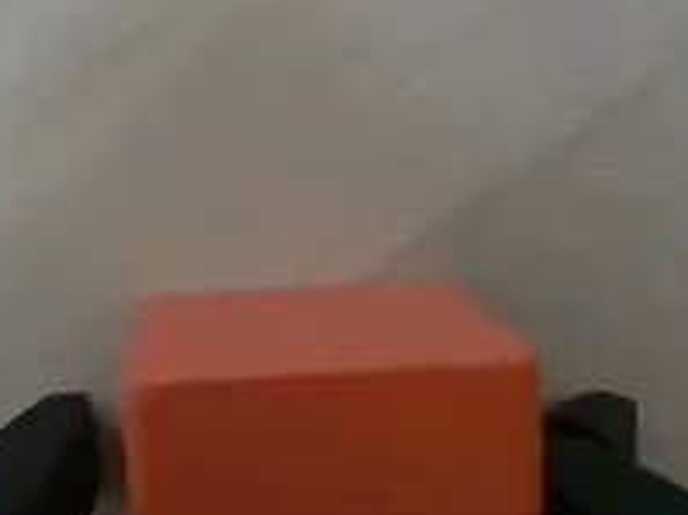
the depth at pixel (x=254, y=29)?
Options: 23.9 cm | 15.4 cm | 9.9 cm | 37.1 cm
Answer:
9.9 cm
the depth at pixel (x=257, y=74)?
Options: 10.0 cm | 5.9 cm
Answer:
10.0 cm
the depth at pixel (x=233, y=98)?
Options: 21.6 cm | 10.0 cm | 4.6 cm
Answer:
10.0 cm
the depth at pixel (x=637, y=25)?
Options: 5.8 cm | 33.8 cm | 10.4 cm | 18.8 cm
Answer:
10.4 cm
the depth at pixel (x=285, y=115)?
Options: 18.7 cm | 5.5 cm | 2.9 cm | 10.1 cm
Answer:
10.1 cm
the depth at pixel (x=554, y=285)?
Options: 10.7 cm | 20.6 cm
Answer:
10.7 cm
